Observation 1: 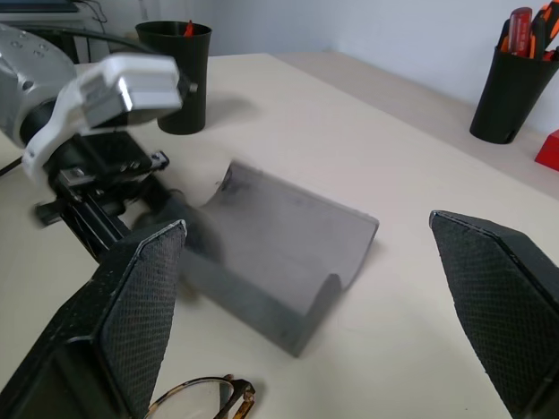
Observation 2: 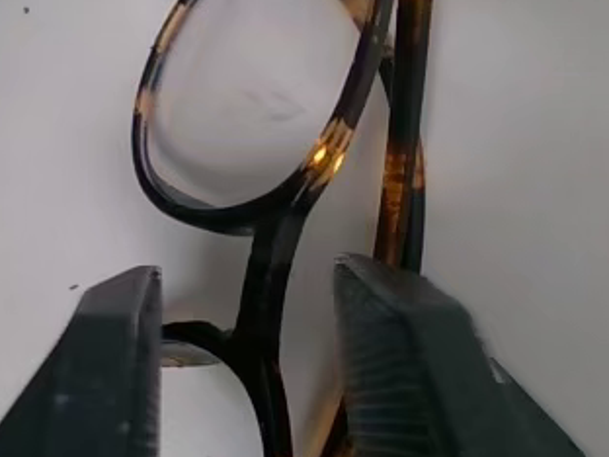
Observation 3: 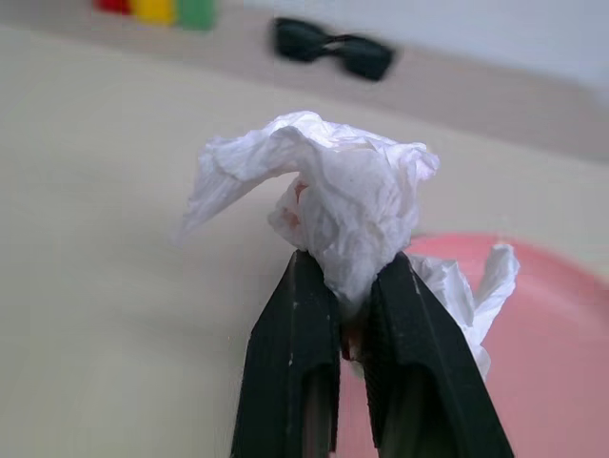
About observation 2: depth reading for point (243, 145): 12.4 centimeters
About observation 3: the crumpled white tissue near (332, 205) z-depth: 7.1 centimeters
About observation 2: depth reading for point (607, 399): 10.7 centimeters
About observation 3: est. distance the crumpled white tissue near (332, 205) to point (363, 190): 0.7 centimeters
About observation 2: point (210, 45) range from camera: 12.8 centimeters
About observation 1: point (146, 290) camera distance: 7.2 centimeters
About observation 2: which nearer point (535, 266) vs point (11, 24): point (535, 266)
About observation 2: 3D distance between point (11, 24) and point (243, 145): 5.1 centimeters
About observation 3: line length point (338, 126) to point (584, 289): 22.7 centimeters
